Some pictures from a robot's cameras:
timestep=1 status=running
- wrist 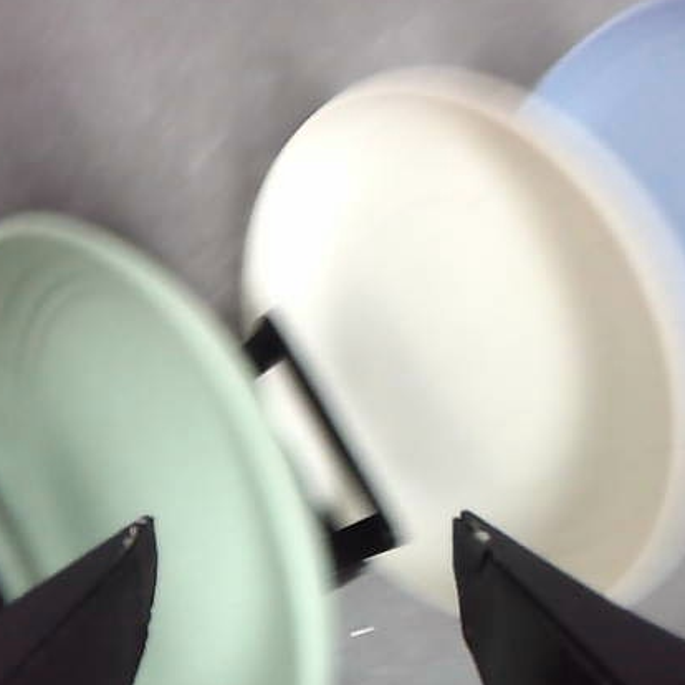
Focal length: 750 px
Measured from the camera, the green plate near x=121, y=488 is 10.7 inches away.
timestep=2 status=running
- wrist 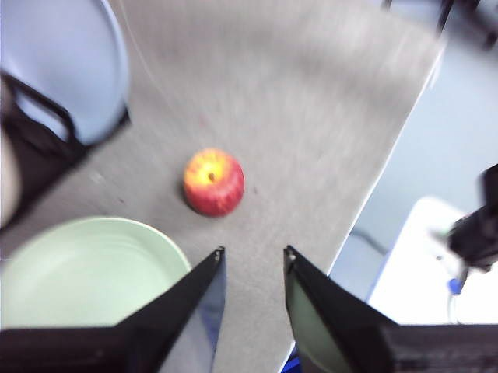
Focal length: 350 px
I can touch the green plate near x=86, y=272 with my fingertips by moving 6.9 inches to the left, 5.6 inches down and 8.0 inches forward.
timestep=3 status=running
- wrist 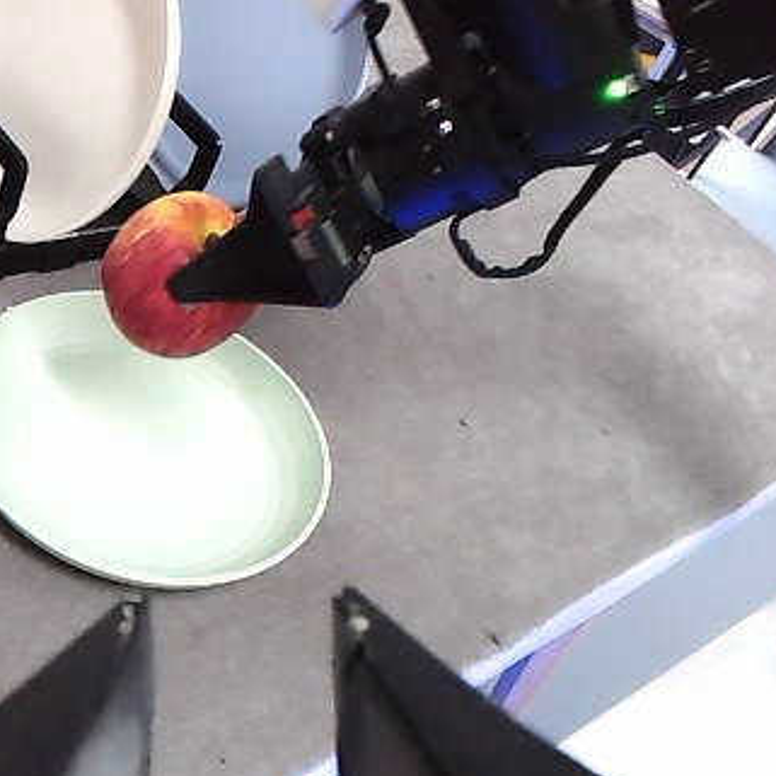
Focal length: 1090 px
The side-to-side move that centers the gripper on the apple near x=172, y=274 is 1.3 inches to the left.
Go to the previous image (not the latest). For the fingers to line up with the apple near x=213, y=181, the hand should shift 1.8 inches to the left.
